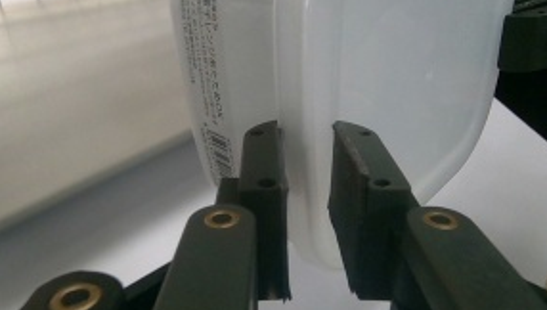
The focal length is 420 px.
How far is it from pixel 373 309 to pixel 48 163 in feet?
0.704

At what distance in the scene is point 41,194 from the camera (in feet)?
0.720

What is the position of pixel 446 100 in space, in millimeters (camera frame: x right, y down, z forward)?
(74, -23, 178)

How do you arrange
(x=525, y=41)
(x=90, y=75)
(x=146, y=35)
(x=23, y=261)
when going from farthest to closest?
(x=146, y=35) > (x=90, y=75) > (x=23, y=261) > (x=525, y=41)

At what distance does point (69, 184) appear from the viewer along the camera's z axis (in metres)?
0.229

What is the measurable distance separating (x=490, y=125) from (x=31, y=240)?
44.2 centimetres

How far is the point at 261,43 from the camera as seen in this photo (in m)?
0.120

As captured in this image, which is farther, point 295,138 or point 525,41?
point 525,41

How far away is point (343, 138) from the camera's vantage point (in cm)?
10.2

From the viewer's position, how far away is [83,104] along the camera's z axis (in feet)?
0.869

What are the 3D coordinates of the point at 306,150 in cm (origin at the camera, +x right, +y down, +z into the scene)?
(0.9, -0.1, 11.5)

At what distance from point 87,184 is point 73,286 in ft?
0.628

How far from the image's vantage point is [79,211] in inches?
9.28

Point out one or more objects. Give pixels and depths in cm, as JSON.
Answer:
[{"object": "printed label", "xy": [203, 73], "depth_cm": 14.8}]

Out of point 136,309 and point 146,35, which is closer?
point 136,309

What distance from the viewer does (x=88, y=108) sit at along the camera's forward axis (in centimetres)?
26.4

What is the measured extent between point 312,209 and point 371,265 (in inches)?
1.57

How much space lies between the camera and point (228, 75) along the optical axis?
13.7cm
